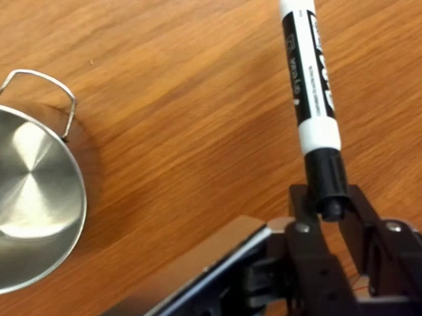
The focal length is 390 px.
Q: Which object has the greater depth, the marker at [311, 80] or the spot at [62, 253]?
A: the spot at [62, 253]
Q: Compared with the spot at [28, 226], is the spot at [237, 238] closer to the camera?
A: yes
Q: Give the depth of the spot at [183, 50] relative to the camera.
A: 26.4 centimetres
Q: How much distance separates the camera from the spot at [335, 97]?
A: 27.7 centimetres
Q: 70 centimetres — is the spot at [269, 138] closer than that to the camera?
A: yes
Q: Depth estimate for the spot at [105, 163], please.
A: 27.4 centimetres
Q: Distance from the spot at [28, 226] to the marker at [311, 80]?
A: 21.1 centimetres
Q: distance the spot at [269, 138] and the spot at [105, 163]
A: 11.4 centimetres
